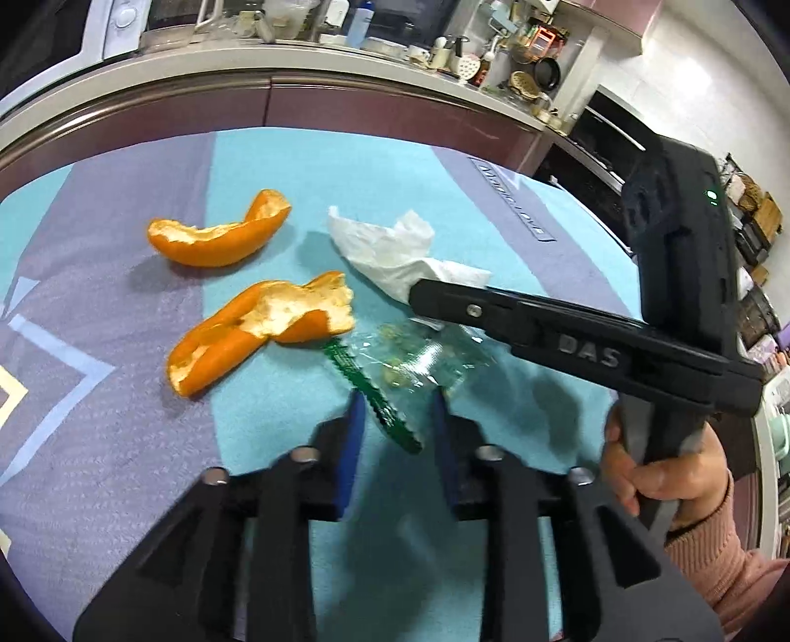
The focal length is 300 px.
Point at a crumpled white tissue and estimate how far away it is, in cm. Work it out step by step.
Location: (395, 246)
Endpoints: (376, 286), (427, 222)
Apparent size = sqrt((427 - 376)**2 + (286 - 222)**2) = 82 px
True size ~ 4.2 cm
Depth = focal length * true size / apparent size = 300 * 4.2 / 82 = 15.4 cm
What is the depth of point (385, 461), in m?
0.113
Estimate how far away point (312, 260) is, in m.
0.166
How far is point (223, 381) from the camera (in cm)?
10.7
